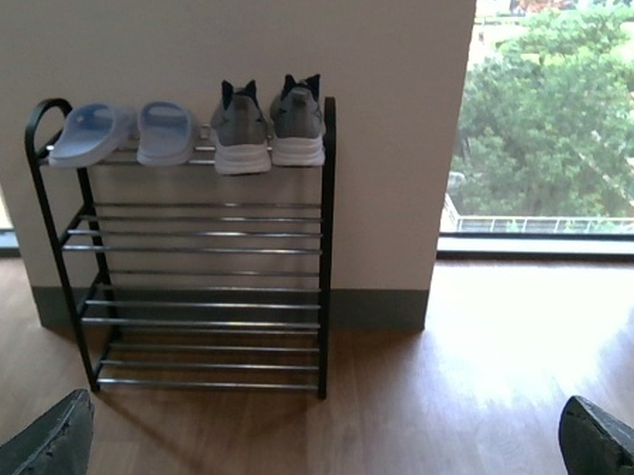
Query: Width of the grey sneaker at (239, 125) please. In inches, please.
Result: About 3.6 inches
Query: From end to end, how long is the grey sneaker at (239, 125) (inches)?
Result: About 5.2 inches
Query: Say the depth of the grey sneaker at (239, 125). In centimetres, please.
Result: About 89.2 centimetres
